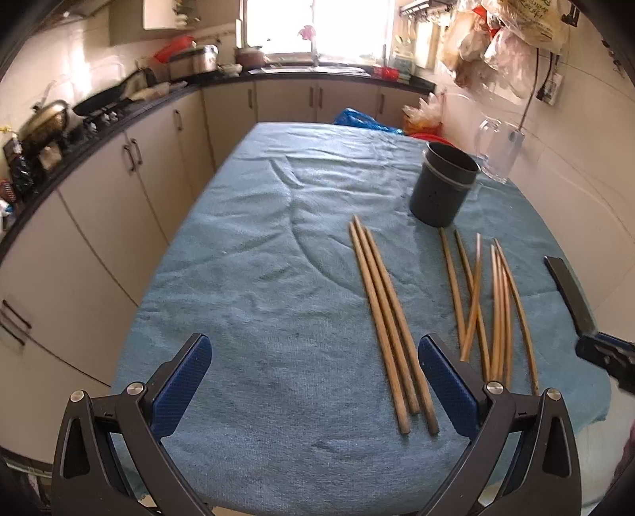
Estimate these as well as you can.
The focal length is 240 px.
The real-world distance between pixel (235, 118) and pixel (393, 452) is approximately 1.66m.
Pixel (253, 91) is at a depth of 1.15m.
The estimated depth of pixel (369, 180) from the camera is 0.38m.
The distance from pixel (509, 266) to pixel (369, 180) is 0.26m.
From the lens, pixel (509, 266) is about 0.27m away.
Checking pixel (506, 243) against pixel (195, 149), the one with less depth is pixel (506, 243).
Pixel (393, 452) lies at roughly 0.13m from the camera.
